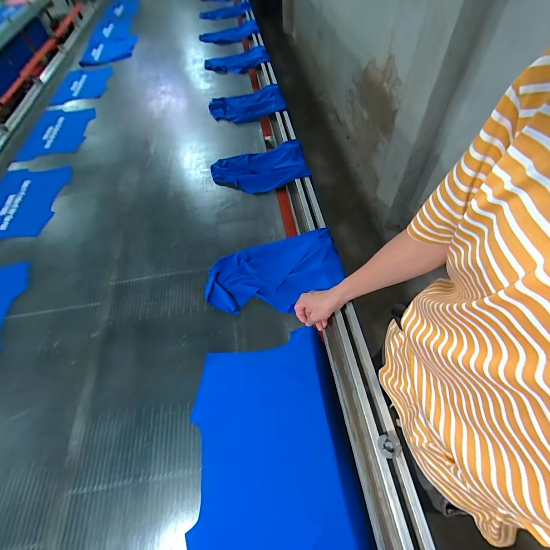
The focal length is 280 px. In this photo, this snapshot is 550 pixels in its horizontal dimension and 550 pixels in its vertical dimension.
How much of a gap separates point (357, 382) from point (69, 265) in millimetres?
923

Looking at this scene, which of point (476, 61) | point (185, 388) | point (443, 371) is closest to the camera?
point (443, 371)

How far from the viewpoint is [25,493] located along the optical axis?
57.6cm

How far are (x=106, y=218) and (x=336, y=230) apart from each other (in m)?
1.305

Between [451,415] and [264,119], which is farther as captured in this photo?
[264,119]

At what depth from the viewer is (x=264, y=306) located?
757mm

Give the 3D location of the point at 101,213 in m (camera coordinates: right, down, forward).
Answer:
(-0.638, -0.226, 1.046)

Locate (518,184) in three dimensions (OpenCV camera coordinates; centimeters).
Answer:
(19.5, -7.2, 22.8)

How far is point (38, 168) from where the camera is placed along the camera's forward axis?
116.8cm

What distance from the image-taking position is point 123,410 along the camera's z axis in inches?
24.73

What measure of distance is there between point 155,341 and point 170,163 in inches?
29.54

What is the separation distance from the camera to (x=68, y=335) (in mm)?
761

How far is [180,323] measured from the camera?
2.471 feet

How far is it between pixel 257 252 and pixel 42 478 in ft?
2.284

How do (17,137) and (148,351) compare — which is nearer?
(148,351)

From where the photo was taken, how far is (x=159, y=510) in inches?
21.11

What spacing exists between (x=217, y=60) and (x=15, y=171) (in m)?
1.100

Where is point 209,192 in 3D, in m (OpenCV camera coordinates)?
(-0.236, -0.297, 1.025)

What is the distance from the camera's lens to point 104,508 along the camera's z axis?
548 millimetres

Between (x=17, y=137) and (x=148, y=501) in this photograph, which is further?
(x=17, y=137)

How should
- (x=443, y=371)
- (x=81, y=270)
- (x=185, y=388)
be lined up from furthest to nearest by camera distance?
(x=81, y=270) → (x=185, y=388) → (x=443, y=371)

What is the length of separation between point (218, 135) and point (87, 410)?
109.6 cm

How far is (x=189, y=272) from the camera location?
2.746 feet
